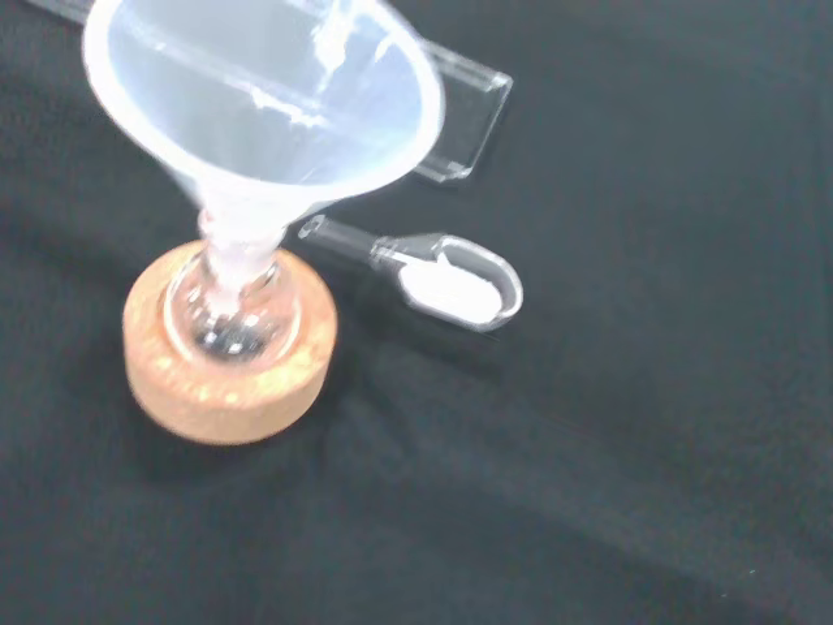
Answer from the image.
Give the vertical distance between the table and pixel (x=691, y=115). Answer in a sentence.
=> Its height is 0.0 centimetres.
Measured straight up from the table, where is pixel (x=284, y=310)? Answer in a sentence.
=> Its height is 3.9 centimetres.
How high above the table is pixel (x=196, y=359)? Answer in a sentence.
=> It's 3.0 centimetres up.
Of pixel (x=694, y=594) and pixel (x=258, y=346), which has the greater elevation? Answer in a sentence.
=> It's pixel (x=258, y=346).
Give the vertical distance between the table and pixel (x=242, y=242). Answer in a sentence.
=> Its height is 8.4 centimetres.
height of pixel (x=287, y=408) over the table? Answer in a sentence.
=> Its height is 1.7 centimetres.
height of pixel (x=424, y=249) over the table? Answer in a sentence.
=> Its height is 2.3 centimetres.
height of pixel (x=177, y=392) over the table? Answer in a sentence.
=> Its height is 2.8 centimetres.
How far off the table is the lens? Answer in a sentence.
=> The camera is at 28.7 centimetres.
